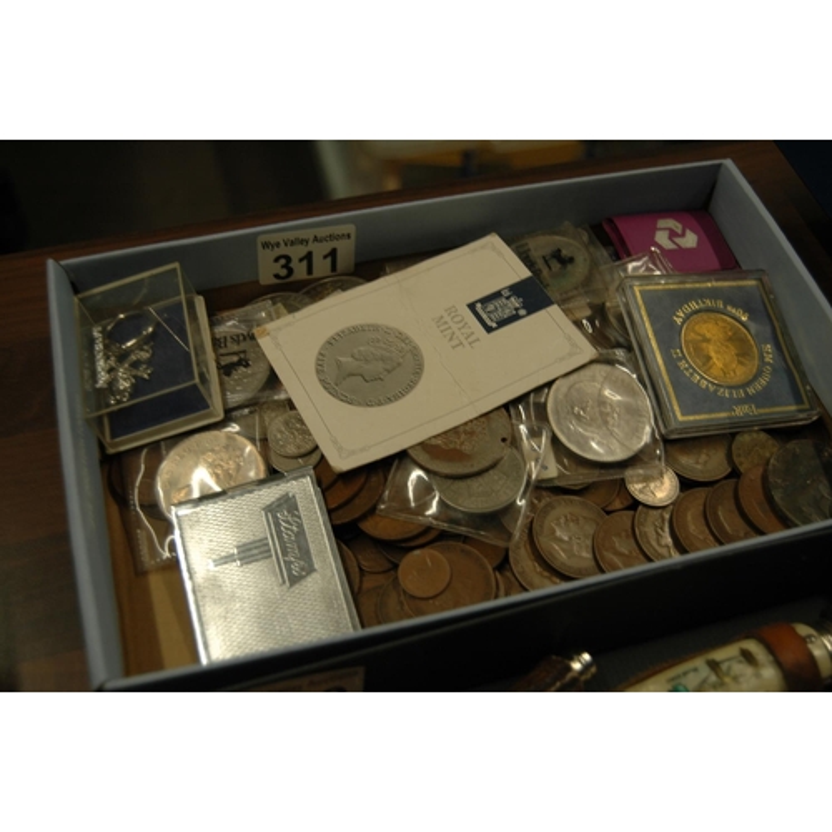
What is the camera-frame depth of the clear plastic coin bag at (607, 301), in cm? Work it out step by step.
Opposite edges: (586, 337), (667, 259)
Actual size across the view ~ 4.6 cm
Size in pixels = sqrt((667 - 586)**2 + (337 - 259)**2) = 112 px
Focal length ~ 1220 px
Distance from the camera = focal length * actual size / size in pixels = 1220 * 4.6 / 112 = 50.1 cm
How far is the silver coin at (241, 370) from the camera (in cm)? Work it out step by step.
Opposite edges: (234, 319), (249, 404)
Actual size across the view ~ 3.4 cm
Size in pixels = sqrt((249 - 234)**2 + (404 - 319)**2) = 86 px
Distance from the camera = focal length * actual size / size in pixels = 1220 * 3.4 / 86 = 48.2 cm
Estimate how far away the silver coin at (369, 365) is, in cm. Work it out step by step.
Opposite edges: (314, 365), (424, 365)
Actual size across the view ~ 4.2 cm
Size in pixels = 424 - 314 = 110 px
Distance from the camera = focal length * actual size / size in pixels = 1220 * 4.2 / 110 = 46.6 cm
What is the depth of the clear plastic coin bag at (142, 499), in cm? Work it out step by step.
Opposite edges: (143, 446), (145, 573)
Actual size across the view ~ 4.7 cm
Size in pixels = sqrt((145 - 143)**2 + (573 - 446)**2) = 127 px
Distance from the camera = focal length * actual size / size in pixels = 1220 * 4.7 / 127 = 45.1 cm
